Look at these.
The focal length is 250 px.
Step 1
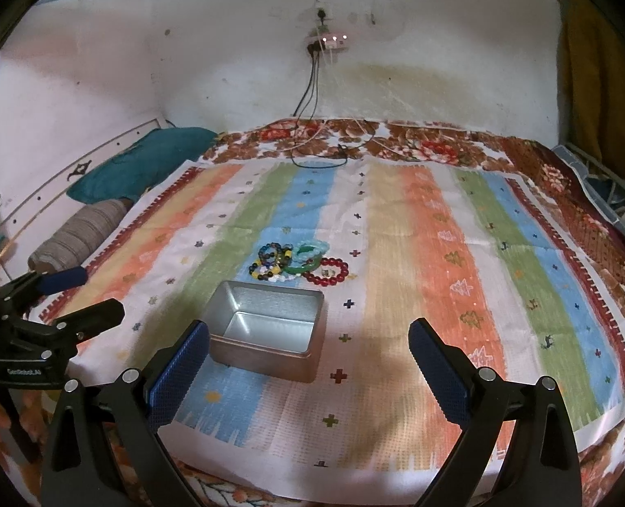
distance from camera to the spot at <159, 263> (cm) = 46.6
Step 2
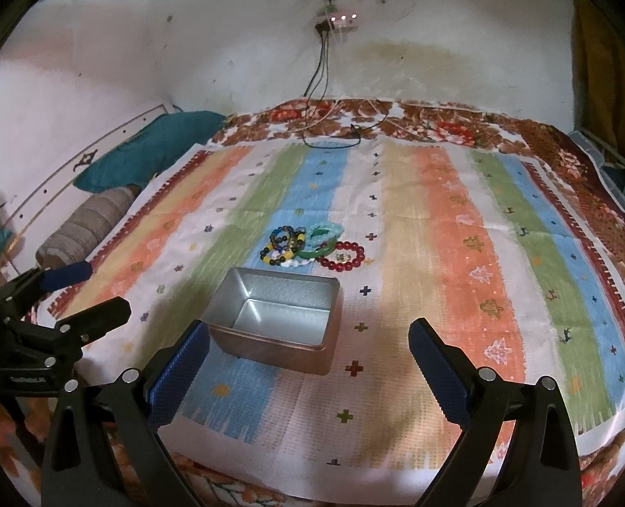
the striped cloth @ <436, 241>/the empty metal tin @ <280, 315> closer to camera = empty metal tin
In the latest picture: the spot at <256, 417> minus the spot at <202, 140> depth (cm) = -69.7
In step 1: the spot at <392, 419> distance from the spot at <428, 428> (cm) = 4.5
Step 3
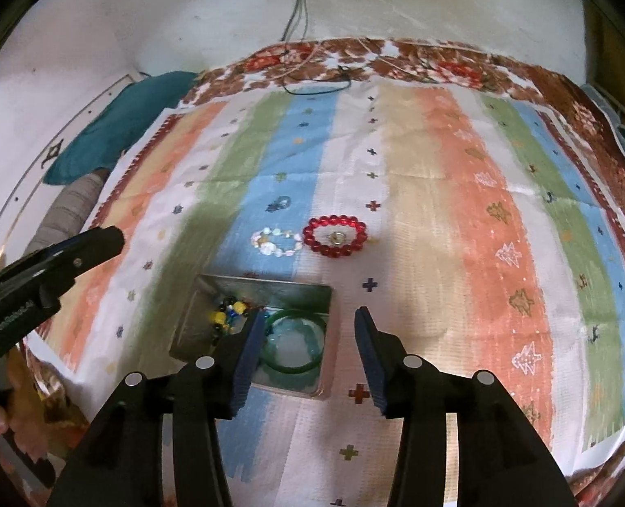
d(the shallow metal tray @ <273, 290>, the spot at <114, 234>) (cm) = 14.7
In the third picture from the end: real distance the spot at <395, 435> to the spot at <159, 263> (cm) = 52.0
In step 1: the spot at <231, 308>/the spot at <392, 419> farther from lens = spot at <231, 308>
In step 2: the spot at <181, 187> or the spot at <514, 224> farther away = spot at <181, 187>
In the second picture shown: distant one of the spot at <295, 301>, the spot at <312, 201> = spot at <312, 201>
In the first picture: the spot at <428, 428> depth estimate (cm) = 20.2
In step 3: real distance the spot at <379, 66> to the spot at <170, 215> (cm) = 70.8
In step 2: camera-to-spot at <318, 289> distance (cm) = 30.1
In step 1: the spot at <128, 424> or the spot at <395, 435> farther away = spot at <395, 435>
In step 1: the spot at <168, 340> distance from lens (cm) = 31.8
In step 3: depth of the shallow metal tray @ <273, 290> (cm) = 22.9
